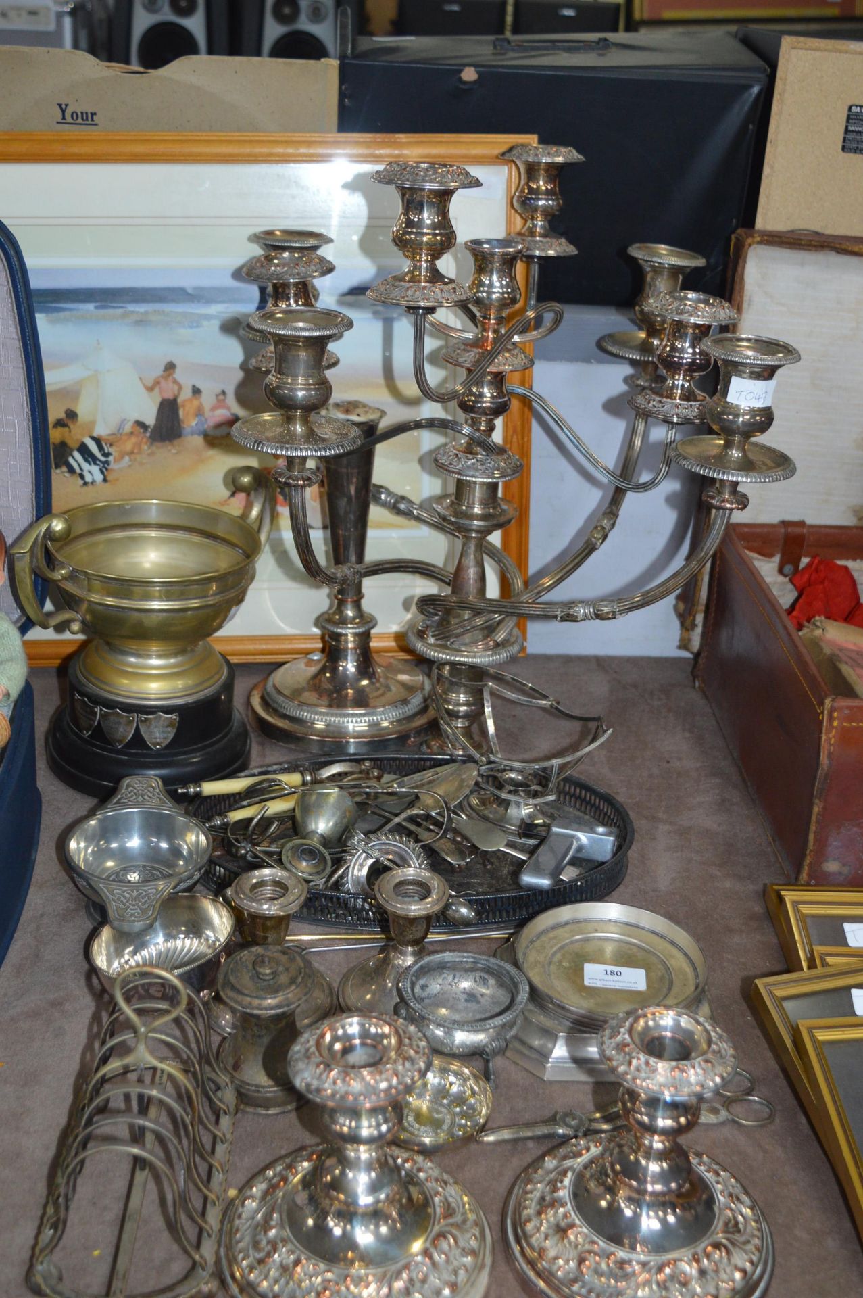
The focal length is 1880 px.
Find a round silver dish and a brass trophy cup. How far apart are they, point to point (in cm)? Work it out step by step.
Round silver dish: at (606, 949), depth: about 116.0 cm
Brass trophy cup: at (146, 633), depth: about 125.6 cm
Gap across the image: about 35.7 cm
Depth gap = 125.6 - 116.0 = 9.6 cm
Total distance = sqrt(gap across the image^2 + depth gap^2) = sqrt(35.7^2 + 9.6^2) = 37.0 cm
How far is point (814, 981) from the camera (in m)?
1.135
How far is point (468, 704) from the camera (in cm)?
130.8
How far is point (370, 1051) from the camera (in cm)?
97.1
